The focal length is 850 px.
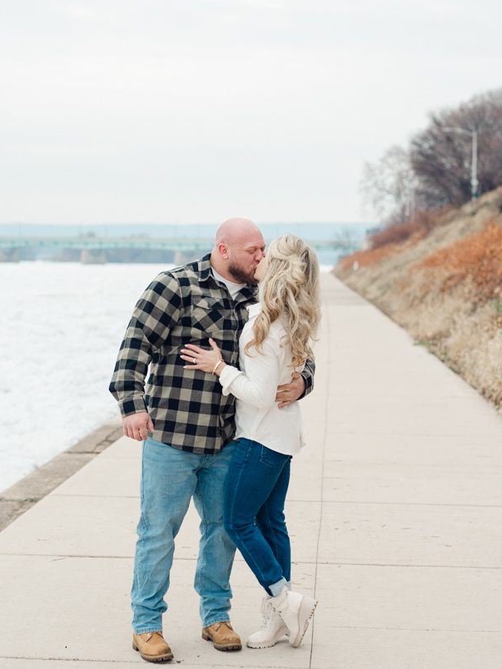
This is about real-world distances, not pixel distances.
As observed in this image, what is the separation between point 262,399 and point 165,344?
0.52 meters

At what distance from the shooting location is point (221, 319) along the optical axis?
3691 millimetres

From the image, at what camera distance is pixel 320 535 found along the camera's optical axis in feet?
18.0

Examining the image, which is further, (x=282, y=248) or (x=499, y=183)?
(x=499, y=183)

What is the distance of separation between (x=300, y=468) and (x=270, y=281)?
398 cm

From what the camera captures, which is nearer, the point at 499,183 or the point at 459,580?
the point at 459,580

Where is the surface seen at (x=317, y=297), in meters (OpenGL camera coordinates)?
(0.28, 0.15, -3.56)

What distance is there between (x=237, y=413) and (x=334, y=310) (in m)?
21.6

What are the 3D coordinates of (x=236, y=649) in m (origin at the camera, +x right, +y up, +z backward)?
(-0.07, -1.41, -3.81)

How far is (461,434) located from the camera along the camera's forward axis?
8386 millimetres

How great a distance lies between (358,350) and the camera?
602 inches

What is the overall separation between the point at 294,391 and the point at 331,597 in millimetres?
1426

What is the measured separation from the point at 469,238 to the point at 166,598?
64.6 ft

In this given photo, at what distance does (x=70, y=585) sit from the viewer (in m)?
4.55

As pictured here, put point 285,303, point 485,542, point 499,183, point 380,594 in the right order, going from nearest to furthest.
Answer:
point 285,303
point 380,594
point 485,542
point 499,183

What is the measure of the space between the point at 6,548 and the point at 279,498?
2.12 m

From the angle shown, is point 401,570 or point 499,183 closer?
point 401,570

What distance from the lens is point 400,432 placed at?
855 cm

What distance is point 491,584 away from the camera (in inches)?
183

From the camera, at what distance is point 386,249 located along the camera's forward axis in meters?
49.8

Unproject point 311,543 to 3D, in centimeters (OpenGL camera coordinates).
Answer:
(38, -131, -532)

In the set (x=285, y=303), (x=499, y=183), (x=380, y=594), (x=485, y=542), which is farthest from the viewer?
(x=499, y=183)

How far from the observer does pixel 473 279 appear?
16835 mm
